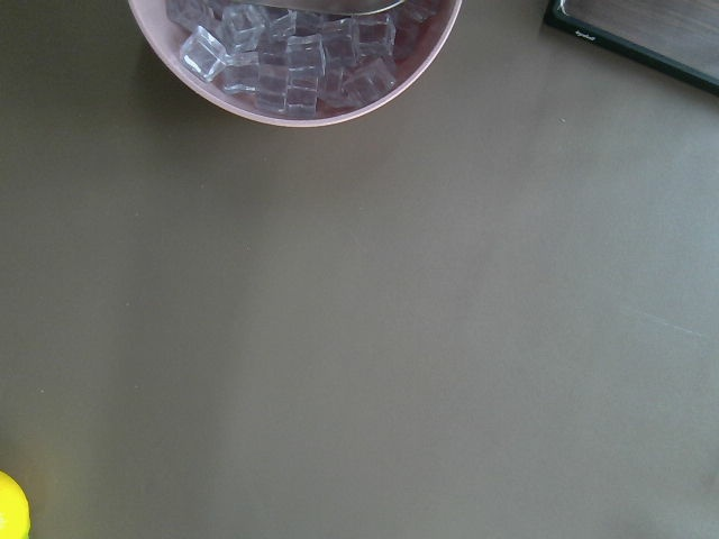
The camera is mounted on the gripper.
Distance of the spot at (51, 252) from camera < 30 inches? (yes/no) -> Yes.
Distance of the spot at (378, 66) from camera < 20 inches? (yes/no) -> Yes.
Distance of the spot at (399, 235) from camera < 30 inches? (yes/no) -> Yes.
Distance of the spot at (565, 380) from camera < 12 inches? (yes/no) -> No.
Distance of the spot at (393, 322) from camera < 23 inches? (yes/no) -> Yes.
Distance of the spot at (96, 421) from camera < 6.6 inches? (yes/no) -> No.
